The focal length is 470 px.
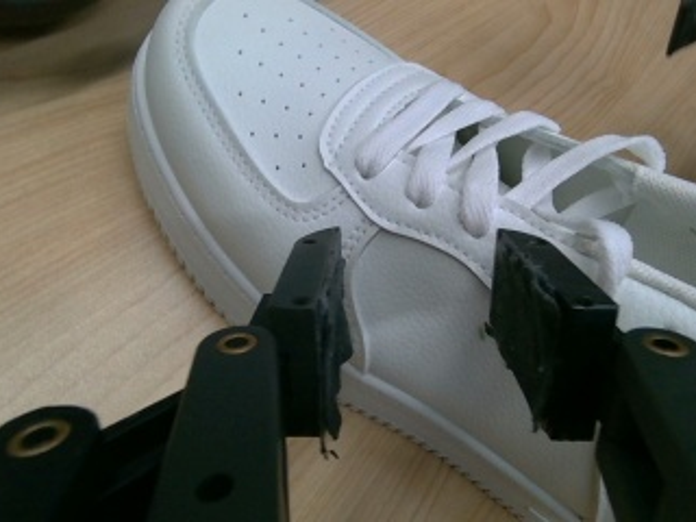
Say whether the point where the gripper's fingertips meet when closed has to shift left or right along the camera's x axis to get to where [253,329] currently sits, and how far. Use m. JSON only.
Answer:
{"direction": "left", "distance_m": 0.031}

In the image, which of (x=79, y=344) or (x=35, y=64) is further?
(x=35, y=64)

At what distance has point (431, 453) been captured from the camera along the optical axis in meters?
0.171

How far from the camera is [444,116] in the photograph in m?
0.137

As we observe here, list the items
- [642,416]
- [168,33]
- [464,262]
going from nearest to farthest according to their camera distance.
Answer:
[642,416] → [464,262] → [168,33]

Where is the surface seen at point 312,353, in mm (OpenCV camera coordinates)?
(-6, 15, 77)

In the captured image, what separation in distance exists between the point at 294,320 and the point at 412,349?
2.52 inches

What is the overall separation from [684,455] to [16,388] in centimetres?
16.0

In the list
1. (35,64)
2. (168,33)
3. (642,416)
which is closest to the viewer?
(642,416)

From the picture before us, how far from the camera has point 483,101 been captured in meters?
0.138

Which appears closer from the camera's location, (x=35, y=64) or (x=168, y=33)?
(x=168, y=33)

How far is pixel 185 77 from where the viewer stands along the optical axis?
0.453 feet

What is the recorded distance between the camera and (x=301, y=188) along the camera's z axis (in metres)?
0.131

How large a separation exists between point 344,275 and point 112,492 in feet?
0.251

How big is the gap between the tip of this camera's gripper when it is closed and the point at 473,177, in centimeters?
3.0

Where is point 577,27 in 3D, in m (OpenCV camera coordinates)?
(0.164, -0.167, 0.328)

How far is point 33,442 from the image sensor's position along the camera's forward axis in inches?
2.37

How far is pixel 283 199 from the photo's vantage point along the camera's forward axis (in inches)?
5.18

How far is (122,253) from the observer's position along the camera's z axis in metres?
0.163

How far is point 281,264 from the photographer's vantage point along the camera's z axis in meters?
0.136

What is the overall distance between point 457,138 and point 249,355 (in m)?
0.093

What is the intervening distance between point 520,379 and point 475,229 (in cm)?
4.2

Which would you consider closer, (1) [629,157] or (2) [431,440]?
(1) [629,157]

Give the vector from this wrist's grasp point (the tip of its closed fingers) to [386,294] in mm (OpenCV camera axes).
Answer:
(-5, 7, 18)

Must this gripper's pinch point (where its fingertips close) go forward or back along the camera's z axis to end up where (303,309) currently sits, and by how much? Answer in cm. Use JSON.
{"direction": "back", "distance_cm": 3.5}

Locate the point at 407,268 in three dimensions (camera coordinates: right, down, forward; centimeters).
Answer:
(1.6, 0.2, 12.5)

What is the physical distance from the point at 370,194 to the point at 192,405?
0.254ft
